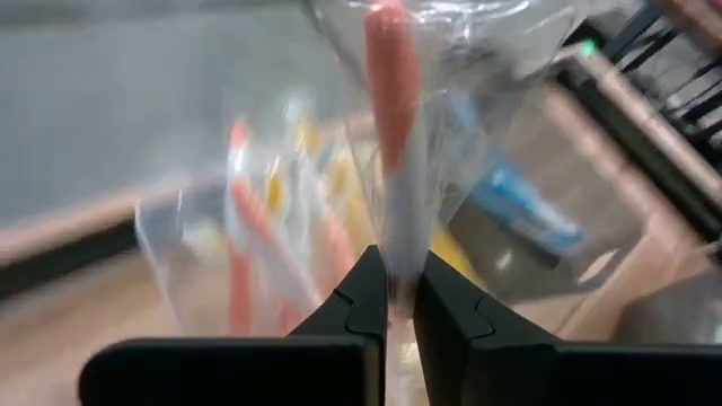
Question: In three-dimensional space, how far apart are the wrapped toothbrush at pixel 394,244 and the spot at pixel 456,276 (m)? Number only.
Answer: 0.016

Question: Need depth of the wrapped toothbrush at pixel 394,244 from the camera. I need it in m. Number only.
Answer: 0.087

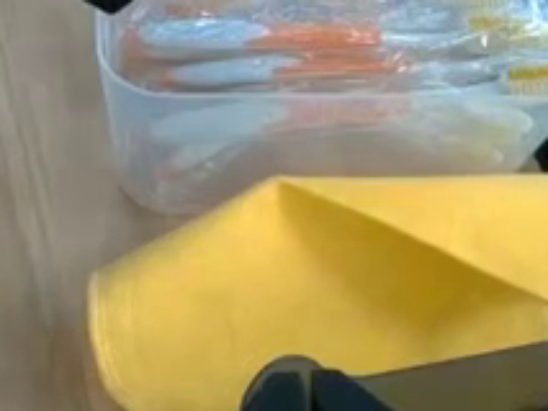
Question: In three-dimensional space, how far apart are the spot at pixel 99,250 and the spot at pixel 340,6 (m)? Number only.
Answer: 0.159

Question: Need depth of the spot at pixel 83,155 from the camera. I need it in m. Number only.
Answer: 0.374

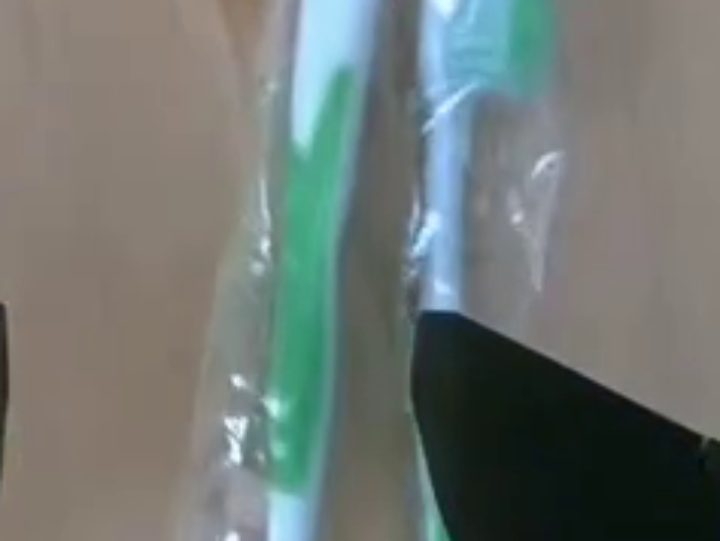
Question: In three-dimensional space, how far apart are the green wrapped toothbrush at pixel 317,223 and the spot at pixel 463,281 (m)? Number only.
Answer: 0.026

Question: Need depth of the green wrapped toothbrush at pixel 317,223 from the camera. I need it in m. Number only.
Answer: 0.155

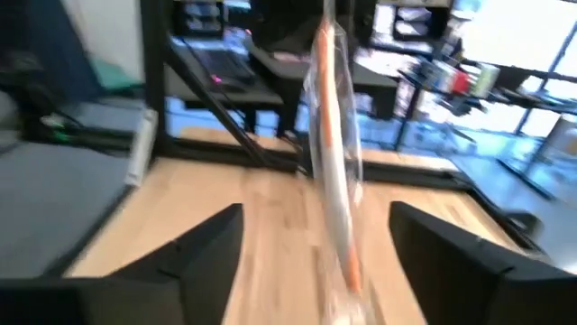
Question: In three-dimensional space, how far apart are the spot at pixel 497,84 and the spot at pixel 392,67 (m)? Number only.
Answer: 1.210

Question: Need depth of the spot at pixel 497,84 from the camera. I need it in m. Number only.
Answer: 2.325

